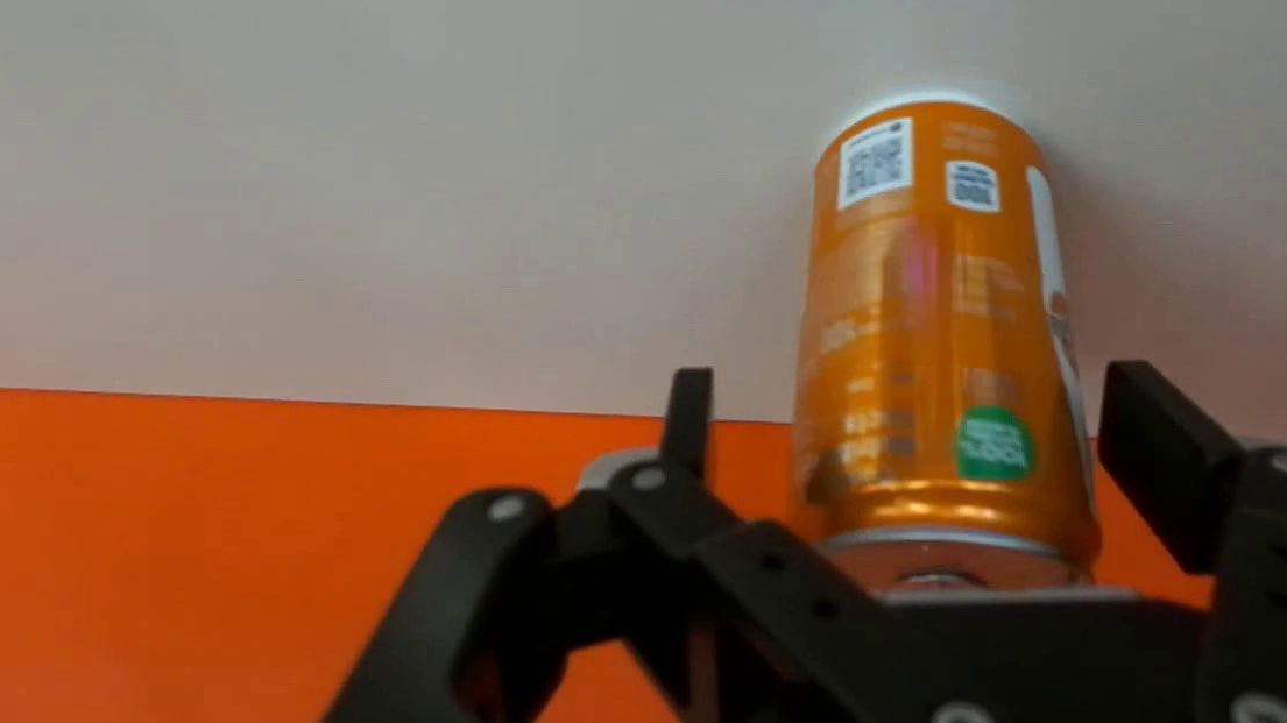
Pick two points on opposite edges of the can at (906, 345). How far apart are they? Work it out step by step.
True span ~ 5.2 cm
Endpoints: (799, 346), (1071, 344)
Span in the image = sqrt((1071 - 799)**2 + (346 - 344)**2) = 272 px
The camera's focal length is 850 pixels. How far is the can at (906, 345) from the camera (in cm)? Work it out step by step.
Distance = focal length * true span / span in the image = 850 * 5.2 / 272 = 16.2 cm
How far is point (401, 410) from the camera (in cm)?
34.0
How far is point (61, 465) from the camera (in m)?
0.339
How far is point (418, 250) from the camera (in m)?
0.258
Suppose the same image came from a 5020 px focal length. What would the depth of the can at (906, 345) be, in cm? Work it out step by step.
Distance = focal length * true span / span in the image = 5020 * 5.2 / 272 = 96.0 cm
